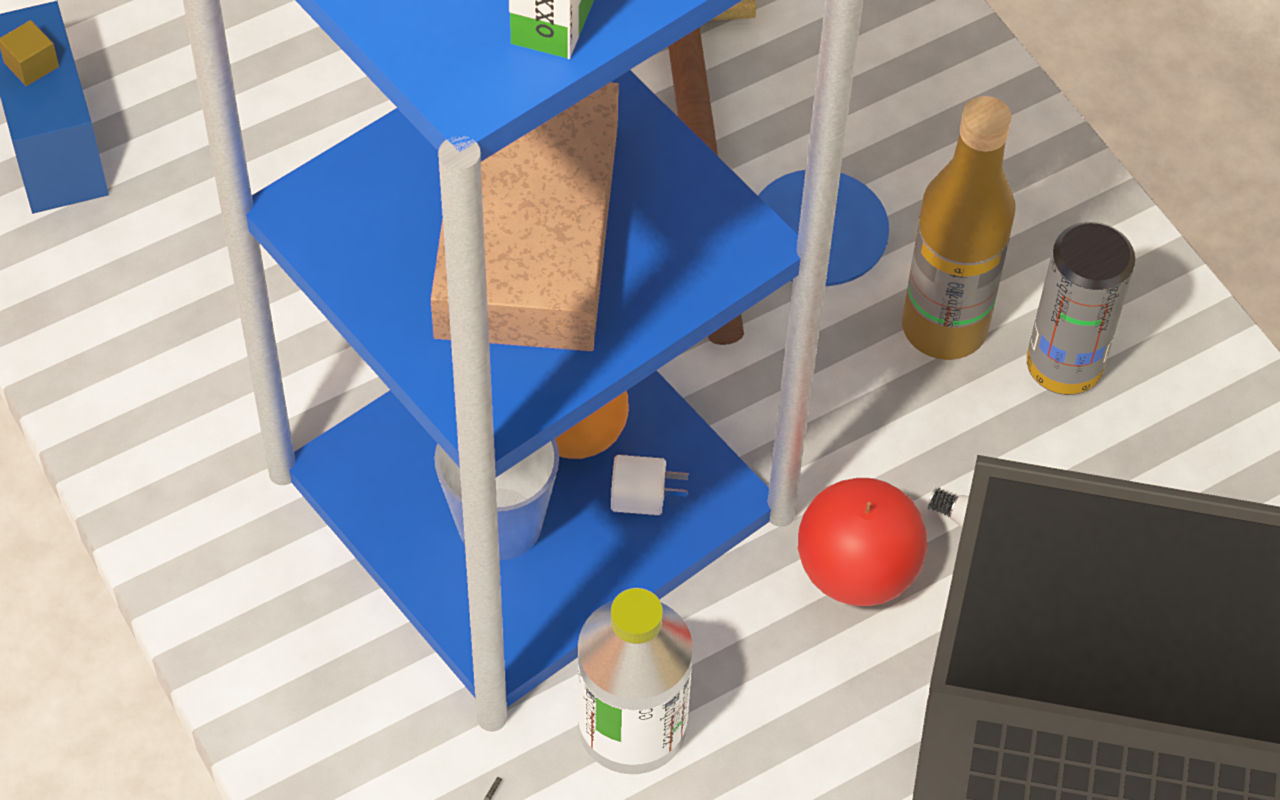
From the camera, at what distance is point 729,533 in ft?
5.955

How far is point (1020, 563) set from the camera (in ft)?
5.493

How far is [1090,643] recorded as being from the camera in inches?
67.27

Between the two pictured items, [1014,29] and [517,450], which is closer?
[517,450]

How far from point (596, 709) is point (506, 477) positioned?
0.654 ft

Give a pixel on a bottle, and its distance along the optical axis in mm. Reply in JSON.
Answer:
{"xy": [634, 683], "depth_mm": 1648}

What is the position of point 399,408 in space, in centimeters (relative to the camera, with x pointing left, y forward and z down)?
(16.0, 186.1, 0.6)

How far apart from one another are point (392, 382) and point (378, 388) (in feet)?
1.148

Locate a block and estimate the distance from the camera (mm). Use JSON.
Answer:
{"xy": [28, 53], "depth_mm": 1895}

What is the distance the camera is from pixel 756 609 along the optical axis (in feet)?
5.921

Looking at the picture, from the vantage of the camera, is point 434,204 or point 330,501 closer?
point 434,204

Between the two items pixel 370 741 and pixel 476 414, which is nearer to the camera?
pixel 476 414

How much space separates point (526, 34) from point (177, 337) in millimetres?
683

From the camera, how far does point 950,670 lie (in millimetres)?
1746

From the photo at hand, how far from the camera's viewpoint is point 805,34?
2060 mm

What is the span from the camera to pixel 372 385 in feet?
6.201

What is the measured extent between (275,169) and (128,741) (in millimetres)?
957

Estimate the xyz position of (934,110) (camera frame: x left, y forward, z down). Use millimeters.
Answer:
(-213, 2025, -209)

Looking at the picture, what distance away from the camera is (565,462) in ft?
6.041
